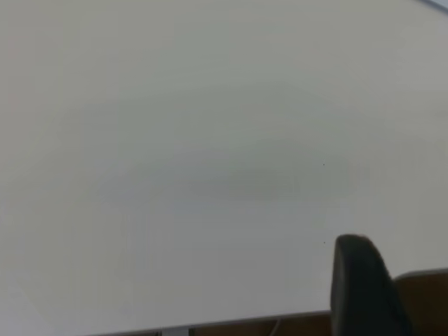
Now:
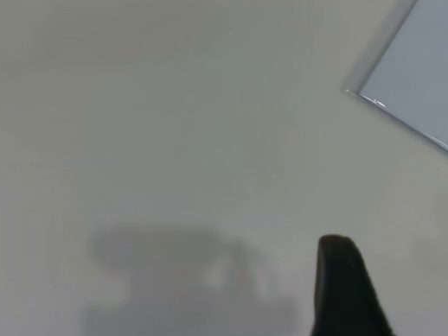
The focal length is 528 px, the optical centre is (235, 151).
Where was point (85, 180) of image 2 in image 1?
[183, 42]
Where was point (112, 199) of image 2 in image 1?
[202, 55]
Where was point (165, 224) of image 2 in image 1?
[240, 71]
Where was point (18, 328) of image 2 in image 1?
[129, 134]
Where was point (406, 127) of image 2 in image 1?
[435, 7]
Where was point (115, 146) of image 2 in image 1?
[206, 21]
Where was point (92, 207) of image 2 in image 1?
[187, 59]
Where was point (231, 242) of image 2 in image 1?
[291, 84]
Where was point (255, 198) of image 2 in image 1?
[311, 55]
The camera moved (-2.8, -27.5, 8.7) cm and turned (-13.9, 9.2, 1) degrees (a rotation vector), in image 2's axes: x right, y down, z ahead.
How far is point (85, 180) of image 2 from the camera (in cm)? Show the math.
In image 1: (183, 42)
Lens distortion: small
Corrected for the turn = (183, 42) rotated by (13.9, -9.2, -1) degrees = (83, -106)
Disparity in y = -106 - 180 = -286 px
Pixels from centre = -106 - 151 = -257 px
Depth = (focal length × move down - pixels from centre × move ahead) / disparity = (528 × (-27.5) - (-257) × 8.7) / (-286) = (-14520 - (-2235.9)) / (-286) = -12284.1 / (-286) = 43.0 cm
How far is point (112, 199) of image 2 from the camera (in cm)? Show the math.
In image 1: (202, 55)
Lens distortion: small
Corrected for the turn = (202, 55) rotated by (13.9, -9.2, -1) degrees = (106, -90)
Disparity in y = -90 - 199 = -289 px
Pixels from centre = -90 - 151 = -241 px
Depth = (focal length × move down - pixels from centre × move ahead) / disparity = (528 × (-27.5) - (-241) × 8.7) / (-289) = (-14520 - (-2096.7)) / (-289) = -12423.3 / (-289) = 43.0 cm
